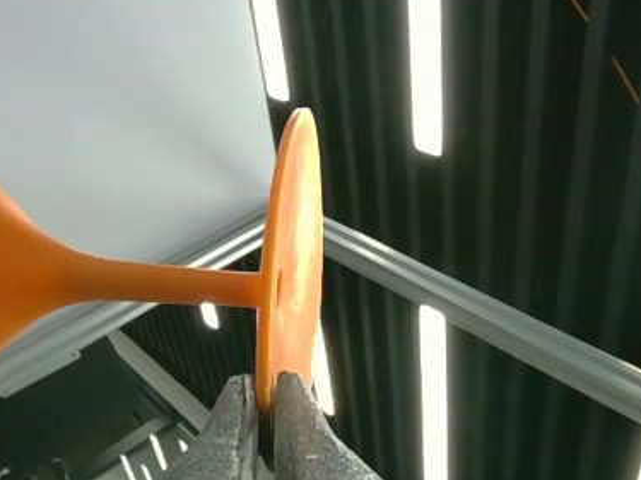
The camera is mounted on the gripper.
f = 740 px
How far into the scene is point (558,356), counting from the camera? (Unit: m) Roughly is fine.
0.68 metres
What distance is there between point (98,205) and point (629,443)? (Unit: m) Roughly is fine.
2.01 metres
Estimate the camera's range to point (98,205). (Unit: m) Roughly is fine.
0.80 metres
